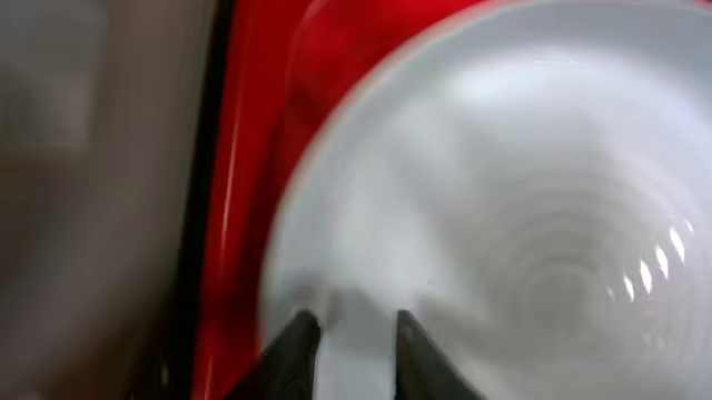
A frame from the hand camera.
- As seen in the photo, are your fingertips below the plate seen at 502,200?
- Yes.
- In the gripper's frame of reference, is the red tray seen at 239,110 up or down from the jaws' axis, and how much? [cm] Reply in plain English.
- The TCP, moving up or down in the gripper's frame to center on the red tray seen at 239,110, needs to go 5.0 cm up.
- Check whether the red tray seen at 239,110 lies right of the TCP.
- No.
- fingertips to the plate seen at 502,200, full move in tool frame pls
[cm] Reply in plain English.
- The hand-frame displacement from the fingertips to the plate seen at 502,200 is 4.9 cm to the right, 2.0 cm up and 3.6 cm forward.
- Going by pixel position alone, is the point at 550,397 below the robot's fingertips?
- Yes.
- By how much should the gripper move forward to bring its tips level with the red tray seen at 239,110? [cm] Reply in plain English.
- 3.5 cm along the approach axis.
